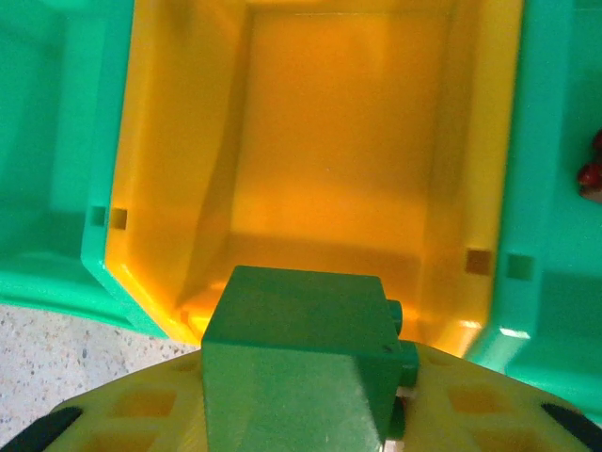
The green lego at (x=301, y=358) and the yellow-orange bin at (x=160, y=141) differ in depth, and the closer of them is the green lego.
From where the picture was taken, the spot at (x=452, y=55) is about 14.5 cm away.
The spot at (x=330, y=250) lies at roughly 18.3 cm from the camera.
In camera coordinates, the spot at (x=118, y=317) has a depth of 17.9 cm.
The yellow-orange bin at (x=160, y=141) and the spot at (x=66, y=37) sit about 14.8 cm from each other.
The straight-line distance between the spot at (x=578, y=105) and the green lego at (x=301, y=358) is 17.4 cm.
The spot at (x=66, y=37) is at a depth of 21.8 cm.
